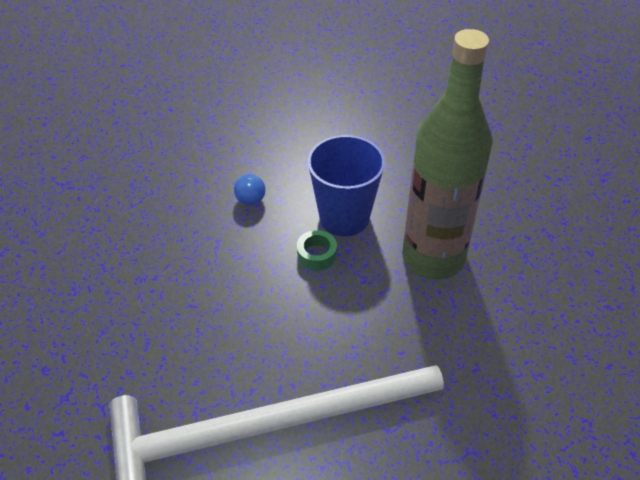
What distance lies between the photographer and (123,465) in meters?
0.696

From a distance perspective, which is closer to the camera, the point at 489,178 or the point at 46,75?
the point at 489,178

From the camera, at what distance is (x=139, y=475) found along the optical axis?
69.3 centimetres

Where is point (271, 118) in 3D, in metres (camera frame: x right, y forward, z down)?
(-0.069, 1.058, -0.172)

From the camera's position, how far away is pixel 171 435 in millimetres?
716

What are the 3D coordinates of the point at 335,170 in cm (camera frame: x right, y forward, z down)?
(1.9, 91.7, -8.5)

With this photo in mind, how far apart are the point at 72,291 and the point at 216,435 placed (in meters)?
0.266

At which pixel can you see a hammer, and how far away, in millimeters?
(252, 420), 726 millimeters

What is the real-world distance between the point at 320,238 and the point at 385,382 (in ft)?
0.698

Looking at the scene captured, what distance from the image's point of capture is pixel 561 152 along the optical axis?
1.010m

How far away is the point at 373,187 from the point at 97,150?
403mm

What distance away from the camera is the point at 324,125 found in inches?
41.25

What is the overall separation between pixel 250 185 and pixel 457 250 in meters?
0.265

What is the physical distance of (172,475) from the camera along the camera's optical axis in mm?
716

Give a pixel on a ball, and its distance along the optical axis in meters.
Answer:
(249, 189), 0.918 meters

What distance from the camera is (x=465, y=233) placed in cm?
82.0

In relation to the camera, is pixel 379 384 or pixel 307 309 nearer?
pixel 379 384

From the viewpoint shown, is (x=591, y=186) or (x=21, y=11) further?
(x=21, y=11)

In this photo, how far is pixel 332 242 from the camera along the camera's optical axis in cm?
88.2
